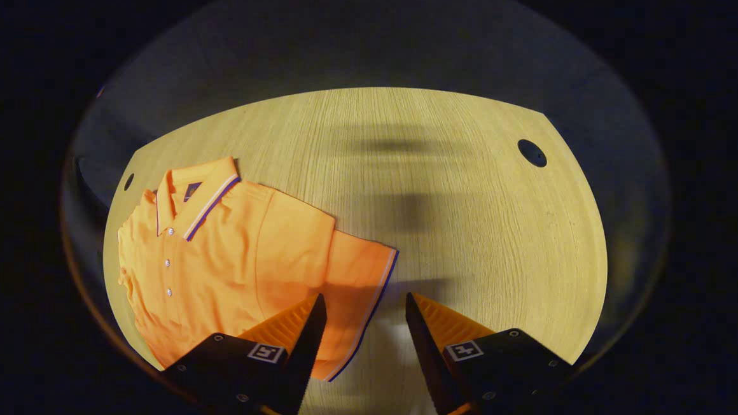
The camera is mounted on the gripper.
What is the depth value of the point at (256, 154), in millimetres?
It's 206 millimetres away.
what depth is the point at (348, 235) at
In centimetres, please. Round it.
16 centimetres or so.
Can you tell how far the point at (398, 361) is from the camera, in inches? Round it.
It's roughly 5 inches from the lens.
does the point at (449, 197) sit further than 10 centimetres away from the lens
Yes.
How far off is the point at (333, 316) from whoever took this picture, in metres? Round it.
About 0.14 metres.
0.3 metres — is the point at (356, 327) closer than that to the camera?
Yes.
